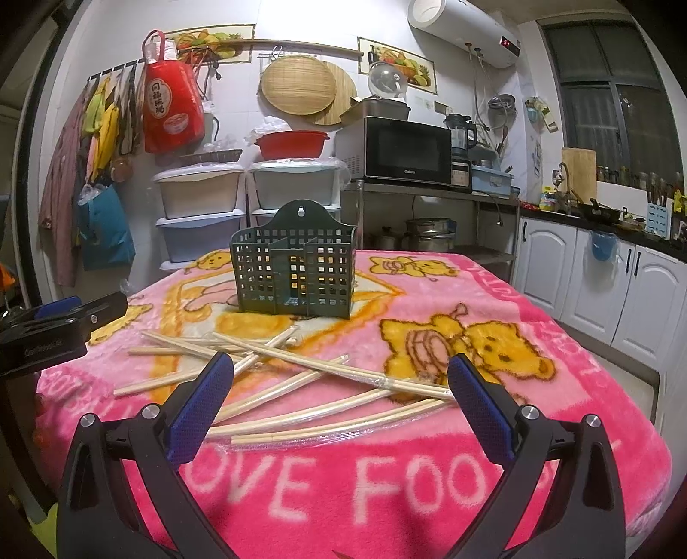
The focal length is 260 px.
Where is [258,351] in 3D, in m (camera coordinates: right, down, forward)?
(-0.085, 0.070, 0.256)

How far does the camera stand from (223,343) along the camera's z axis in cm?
28.2

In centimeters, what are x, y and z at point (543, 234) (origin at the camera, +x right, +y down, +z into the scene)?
(125.6, -29.6, 125.5)

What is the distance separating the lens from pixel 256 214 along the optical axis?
0.881 m

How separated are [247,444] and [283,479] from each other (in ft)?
0.128

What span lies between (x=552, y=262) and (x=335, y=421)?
1.677 metres

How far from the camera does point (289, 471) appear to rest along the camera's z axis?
0.141 meters

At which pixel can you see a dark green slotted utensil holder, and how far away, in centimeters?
(296,267), 35.6 centimeters

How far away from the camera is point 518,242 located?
1.440 m

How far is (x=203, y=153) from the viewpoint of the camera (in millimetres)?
782

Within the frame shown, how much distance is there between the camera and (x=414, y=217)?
1.529 metres

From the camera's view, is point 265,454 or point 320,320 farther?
point 320,320

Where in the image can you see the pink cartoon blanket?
(430, 473)

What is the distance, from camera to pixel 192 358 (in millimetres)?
262

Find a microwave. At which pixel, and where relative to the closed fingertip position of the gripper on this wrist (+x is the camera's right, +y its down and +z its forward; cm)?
[404, 151], offset (25.7, -57.1, 82.7)

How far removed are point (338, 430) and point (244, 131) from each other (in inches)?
50.65

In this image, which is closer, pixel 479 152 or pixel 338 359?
pixel 338 359

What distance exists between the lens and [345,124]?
1123 mm

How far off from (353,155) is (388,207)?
484 millimetres
